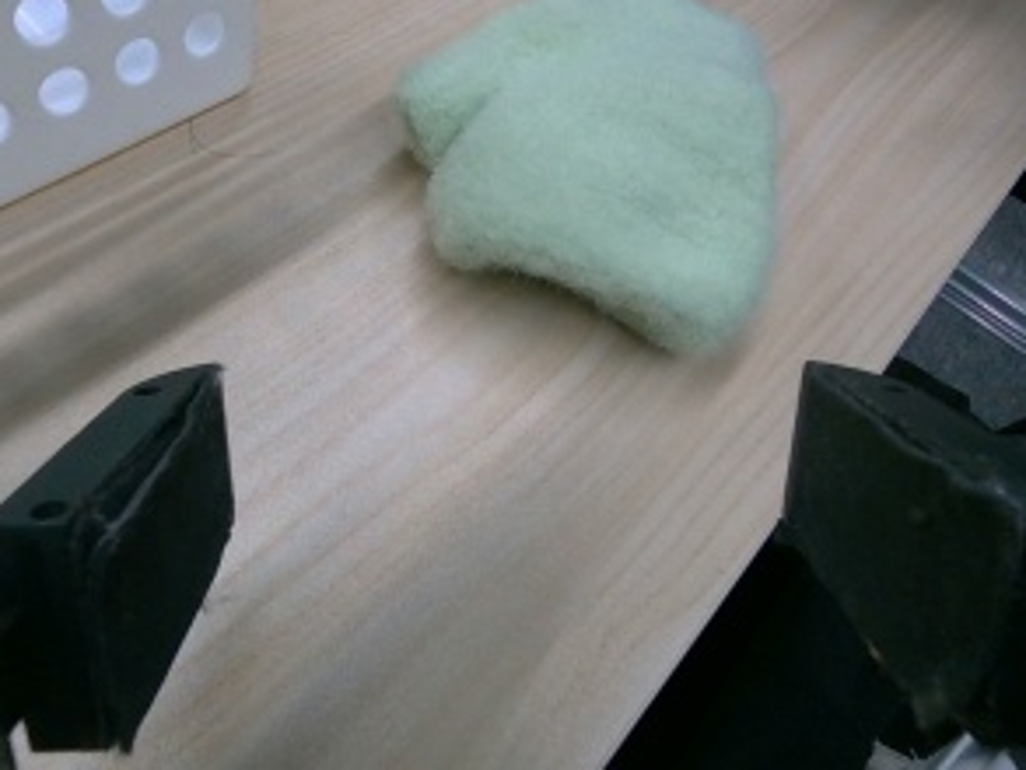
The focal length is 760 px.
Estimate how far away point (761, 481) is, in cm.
14.5
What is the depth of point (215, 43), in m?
0.154
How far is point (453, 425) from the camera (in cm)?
14.0
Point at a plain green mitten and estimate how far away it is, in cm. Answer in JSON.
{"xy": [590, 113], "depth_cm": 16.0}
